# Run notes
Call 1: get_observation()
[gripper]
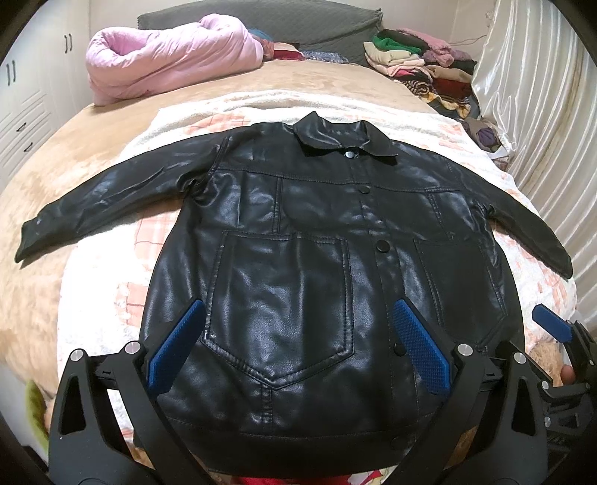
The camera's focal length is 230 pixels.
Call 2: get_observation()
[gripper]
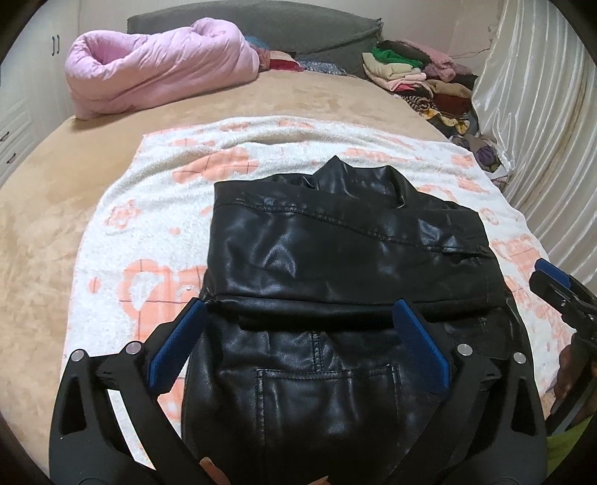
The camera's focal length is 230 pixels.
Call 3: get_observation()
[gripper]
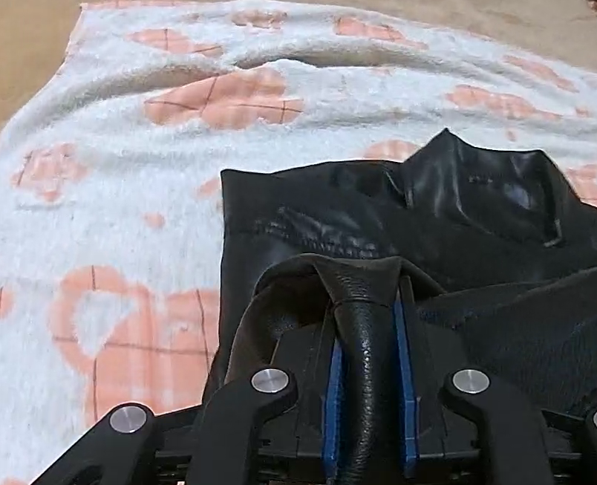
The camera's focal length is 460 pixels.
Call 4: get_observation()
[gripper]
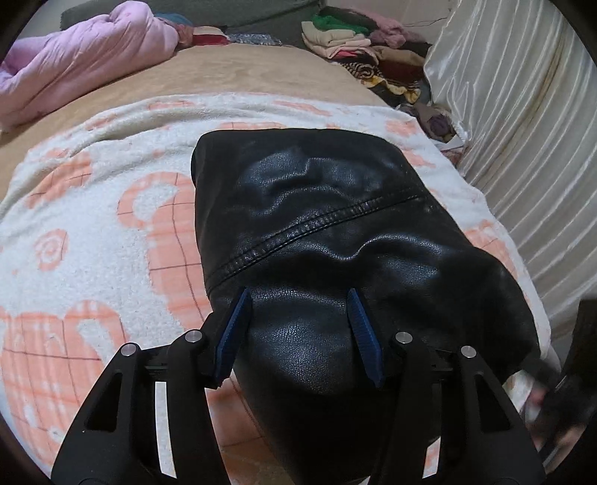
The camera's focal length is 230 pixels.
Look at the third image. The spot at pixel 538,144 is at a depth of 48.1 centimetres.
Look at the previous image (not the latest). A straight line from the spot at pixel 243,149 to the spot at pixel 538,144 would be 34.6 centimetres long.
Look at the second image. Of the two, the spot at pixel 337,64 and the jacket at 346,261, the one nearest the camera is the jacket at 346,261.
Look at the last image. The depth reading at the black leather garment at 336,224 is 13.3 centimetres.
